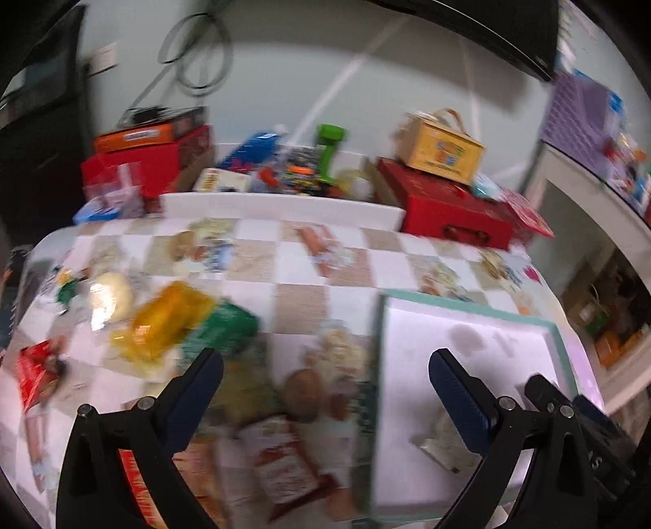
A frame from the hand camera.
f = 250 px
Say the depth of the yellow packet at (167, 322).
195 millimeters

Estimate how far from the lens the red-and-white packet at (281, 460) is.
139 millimeters

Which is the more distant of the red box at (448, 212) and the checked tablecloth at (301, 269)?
The red box

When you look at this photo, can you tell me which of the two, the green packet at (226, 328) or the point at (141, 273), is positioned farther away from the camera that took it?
The point at (141, 273)

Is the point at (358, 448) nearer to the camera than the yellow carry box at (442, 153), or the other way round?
The point at (358, 448)

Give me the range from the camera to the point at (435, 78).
449 millimeters

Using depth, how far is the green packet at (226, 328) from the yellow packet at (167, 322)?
58 millimeters

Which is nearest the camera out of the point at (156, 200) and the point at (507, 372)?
The point at (507, 372)

